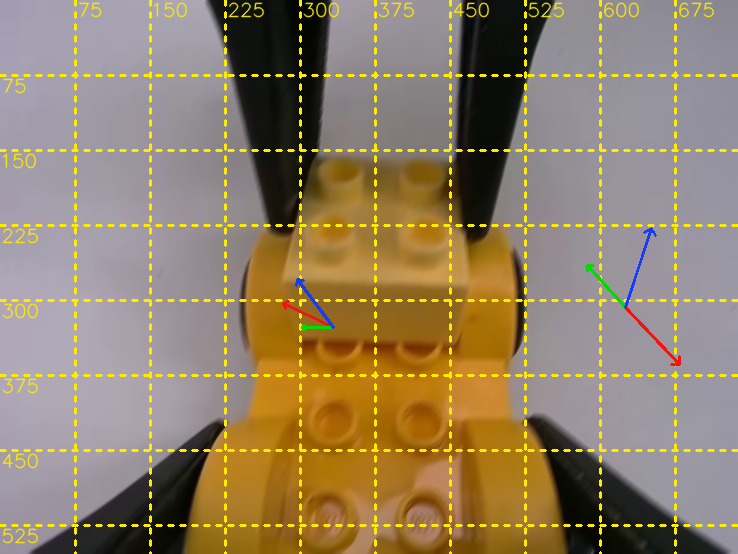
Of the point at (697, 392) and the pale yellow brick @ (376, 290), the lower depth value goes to the pale yellow brick @ (376, 290).
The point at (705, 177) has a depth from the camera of 0.150 m.
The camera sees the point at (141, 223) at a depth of 0.145 m.
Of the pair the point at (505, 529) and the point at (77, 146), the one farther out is the point at (77, 146).
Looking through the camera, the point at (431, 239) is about 0.080 m away.
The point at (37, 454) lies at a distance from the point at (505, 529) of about 0.106 m.
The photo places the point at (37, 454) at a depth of 0.104 m.
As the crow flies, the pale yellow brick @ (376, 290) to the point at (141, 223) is 0.104 m.
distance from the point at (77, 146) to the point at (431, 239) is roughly 0.159 m
